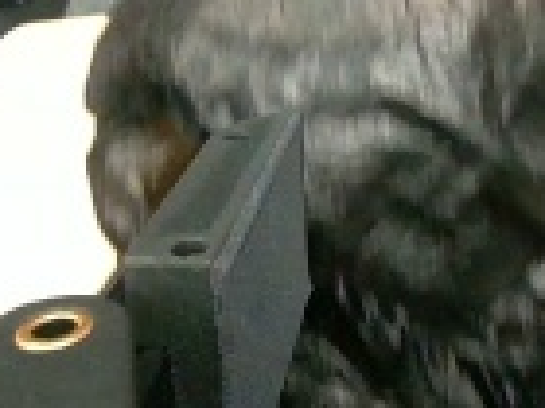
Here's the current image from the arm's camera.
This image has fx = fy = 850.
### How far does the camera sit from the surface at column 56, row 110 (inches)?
24.3

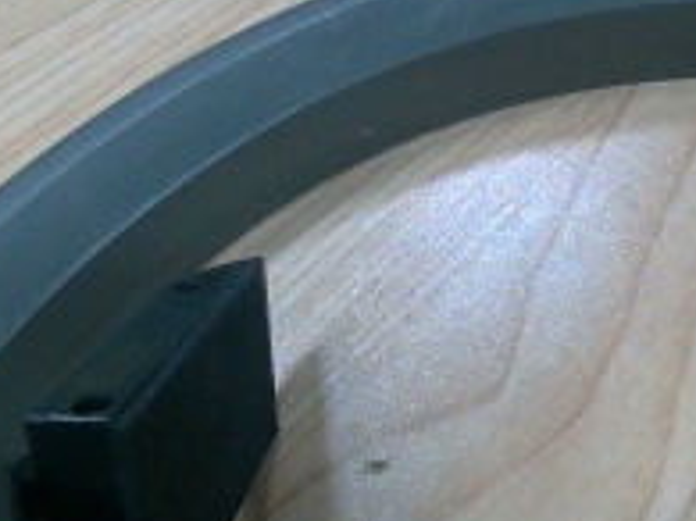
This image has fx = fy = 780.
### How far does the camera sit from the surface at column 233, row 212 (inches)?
4.5

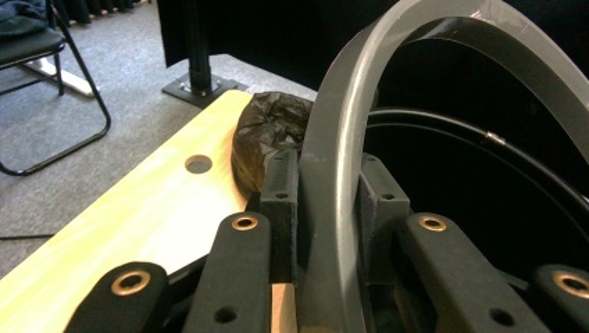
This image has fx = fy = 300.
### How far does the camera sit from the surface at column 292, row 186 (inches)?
3.4

